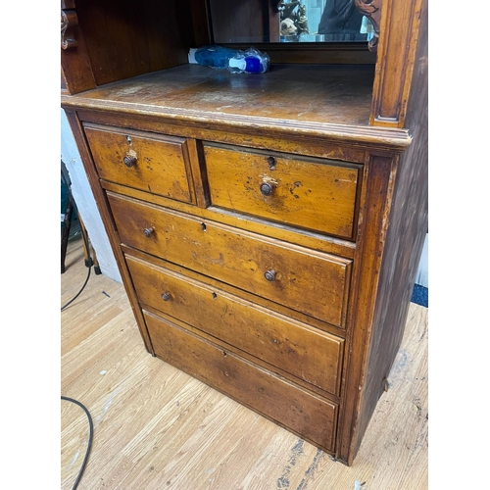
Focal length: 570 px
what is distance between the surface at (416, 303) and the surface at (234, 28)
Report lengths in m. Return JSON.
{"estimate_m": 1.44}

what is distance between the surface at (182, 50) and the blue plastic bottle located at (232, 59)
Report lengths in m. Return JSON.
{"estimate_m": 0.29}

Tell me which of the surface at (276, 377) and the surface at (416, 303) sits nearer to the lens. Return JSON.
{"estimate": "surface at (276, 377)"}

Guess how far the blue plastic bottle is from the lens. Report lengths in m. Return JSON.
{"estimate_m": 1.88}

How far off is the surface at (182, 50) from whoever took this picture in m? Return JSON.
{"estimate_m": 2.08}

